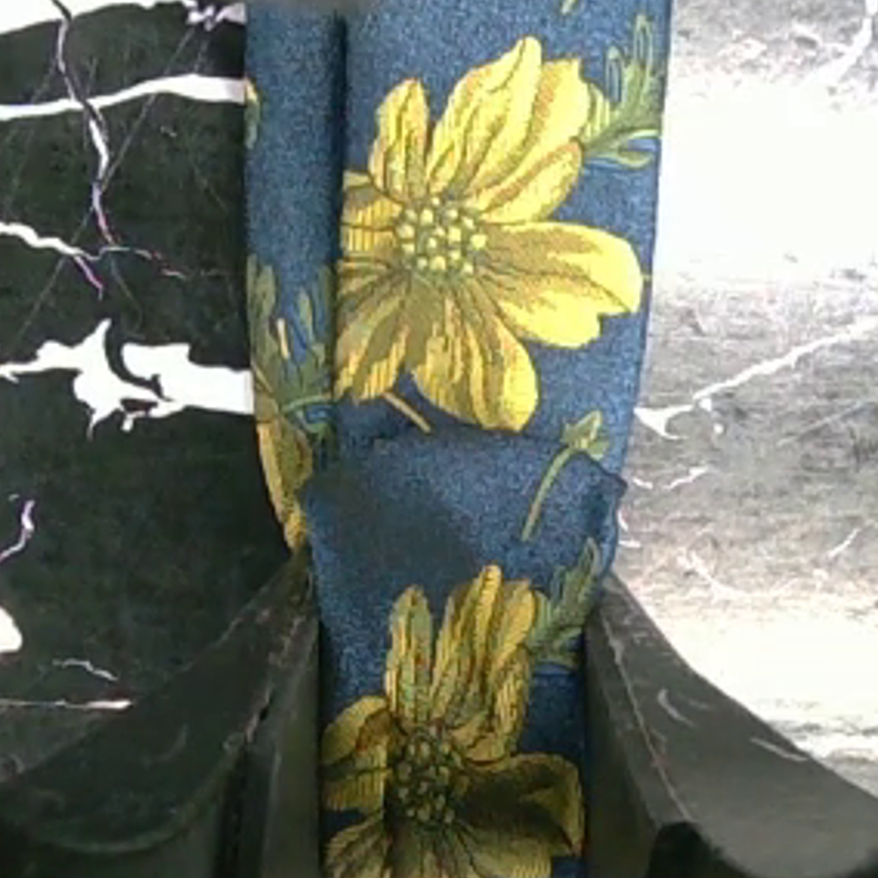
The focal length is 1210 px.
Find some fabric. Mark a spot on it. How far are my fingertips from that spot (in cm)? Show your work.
Where the fingertips would meet: pixel (468, 591), depth ≈ 14.9 cm
Fabric: pixel (449, 143), depth ≈ 13.1 cm
Ahead = object depth - fingertip depth = 13.1 - 14.9 = -1.8 cm
Right of the fingertips ≈ -0.2 cm
Down from the fingertips ≈ -5.1 cm
Distance = √(ahead² + right² + down²) = √((-1.8)² + (-0.2)² + (-5.1)²) = 5.4 cm
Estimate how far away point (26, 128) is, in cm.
14.1
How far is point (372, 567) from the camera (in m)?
0.128
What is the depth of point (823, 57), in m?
0.146
